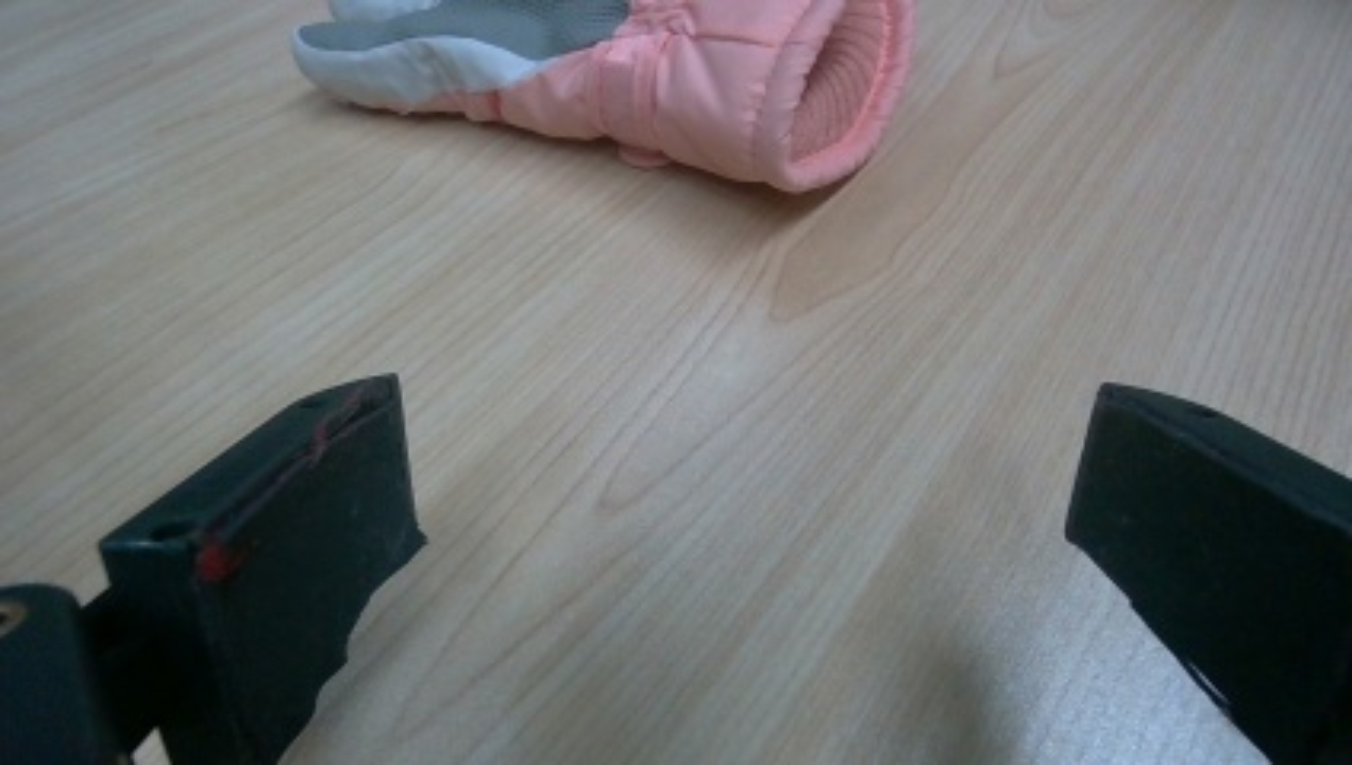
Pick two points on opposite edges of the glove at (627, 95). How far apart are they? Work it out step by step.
True size: about 17.8 cm
Endpoints: (339, 95), (897, 95)
Size in pixels = 897 - 339 = 558 px
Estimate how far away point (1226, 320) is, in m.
0.148
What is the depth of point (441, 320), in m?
0.167
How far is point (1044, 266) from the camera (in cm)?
16.3
